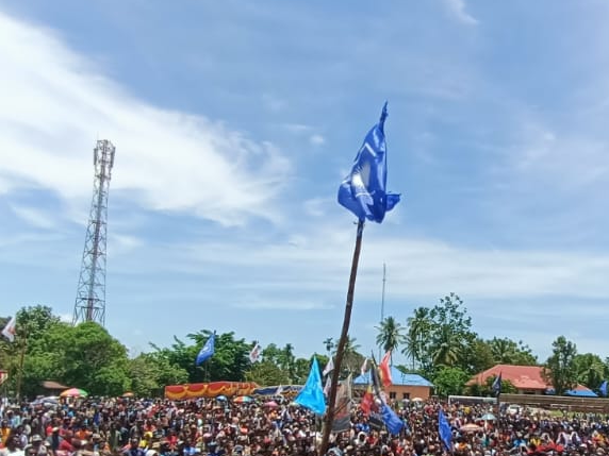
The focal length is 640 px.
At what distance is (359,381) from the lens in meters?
41.4

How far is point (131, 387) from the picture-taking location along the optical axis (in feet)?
179

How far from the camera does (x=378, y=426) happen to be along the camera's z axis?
28061 mm

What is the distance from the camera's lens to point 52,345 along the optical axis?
55.4 metres

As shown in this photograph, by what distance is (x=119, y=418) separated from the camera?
26.6 m

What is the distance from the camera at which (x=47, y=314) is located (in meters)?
72.3

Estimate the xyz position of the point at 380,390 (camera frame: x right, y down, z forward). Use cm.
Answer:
(225, 479, 1796)

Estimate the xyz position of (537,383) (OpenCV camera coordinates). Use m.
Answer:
(24.03, 16.01, 60.98)

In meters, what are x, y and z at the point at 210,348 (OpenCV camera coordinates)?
(-4.30, 5.95, 31.26)

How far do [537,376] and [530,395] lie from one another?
4.48 metres

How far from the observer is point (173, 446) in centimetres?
1794

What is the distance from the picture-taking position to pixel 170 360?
62.3 m

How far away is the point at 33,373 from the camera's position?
5302 centimetres

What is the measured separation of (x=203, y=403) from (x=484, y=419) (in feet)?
60.4
